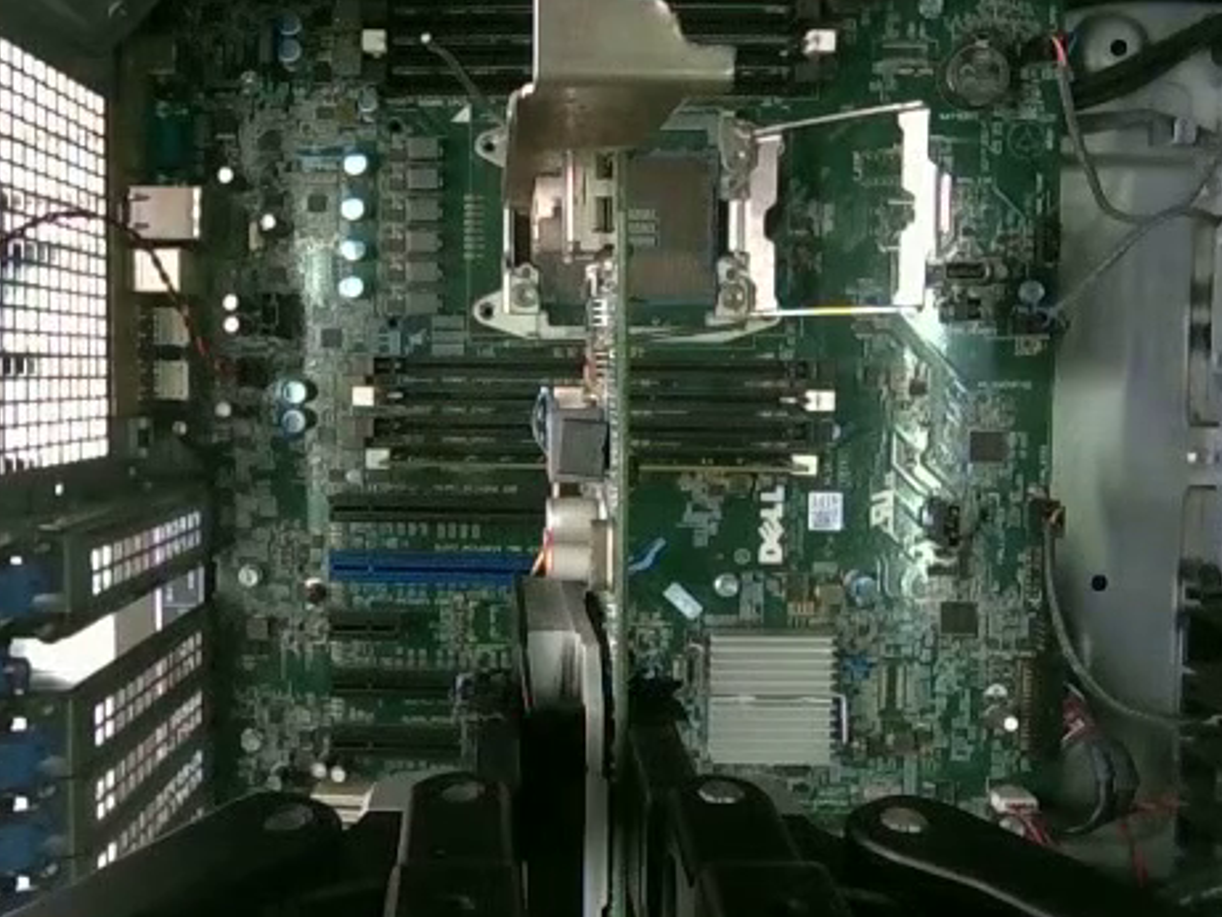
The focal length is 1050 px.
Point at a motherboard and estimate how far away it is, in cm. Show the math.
Location: (833, 234)
Endpoints: (141, 389), (1051, 389)
Apparent span = 1051 - 141 = 910 px
Real span ≈ 30.3 cm
Distance = focal length · real span / apparent span = 1050 · 30.3 / 910 = 35.0 cm
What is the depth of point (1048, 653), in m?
0.350
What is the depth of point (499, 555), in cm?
35.7
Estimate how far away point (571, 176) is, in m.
0.149
